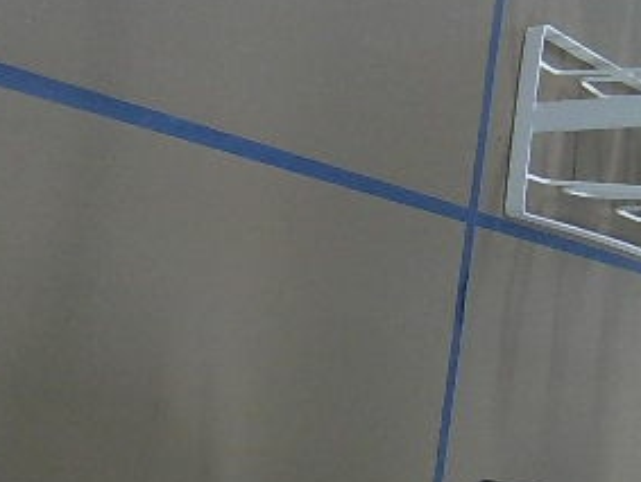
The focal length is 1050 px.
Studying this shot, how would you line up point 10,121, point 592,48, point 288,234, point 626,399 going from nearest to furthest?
point 10,121 < point 288,234 < point 592,48 < point 626,399

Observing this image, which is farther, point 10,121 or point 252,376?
point 252,376

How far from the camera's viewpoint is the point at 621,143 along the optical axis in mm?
877

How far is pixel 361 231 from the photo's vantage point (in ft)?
2.09

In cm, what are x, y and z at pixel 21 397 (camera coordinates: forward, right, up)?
(45.6, -13.3, -6.9)

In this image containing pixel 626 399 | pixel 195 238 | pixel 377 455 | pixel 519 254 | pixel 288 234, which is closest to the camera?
pixel 195 238

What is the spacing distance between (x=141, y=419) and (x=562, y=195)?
1.367 feet

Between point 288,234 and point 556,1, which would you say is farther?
point 556,1

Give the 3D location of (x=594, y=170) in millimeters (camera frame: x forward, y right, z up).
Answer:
(845, 207, 52)

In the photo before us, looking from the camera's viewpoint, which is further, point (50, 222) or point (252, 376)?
point (252, 376)

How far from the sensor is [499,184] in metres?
0.75

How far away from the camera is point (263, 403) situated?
0.57 m

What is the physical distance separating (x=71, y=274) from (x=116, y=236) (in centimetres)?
3.2

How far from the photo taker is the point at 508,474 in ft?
2.52

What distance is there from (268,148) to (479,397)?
264mm

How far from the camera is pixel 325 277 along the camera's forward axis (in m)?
0.61

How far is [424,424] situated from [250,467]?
0.16 m

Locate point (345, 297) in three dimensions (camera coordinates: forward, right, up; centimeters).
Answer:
(62.7, 1.4, -3.4)

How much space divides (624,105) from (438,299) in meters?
0.17

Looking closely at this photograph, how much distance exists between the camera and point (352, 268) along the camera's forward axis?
63.0cm

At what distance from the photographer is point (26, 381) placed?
0.46m

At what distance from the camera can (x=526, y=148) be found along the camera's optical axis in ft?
2.46

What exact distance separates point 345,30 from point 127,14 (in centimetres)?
15.9
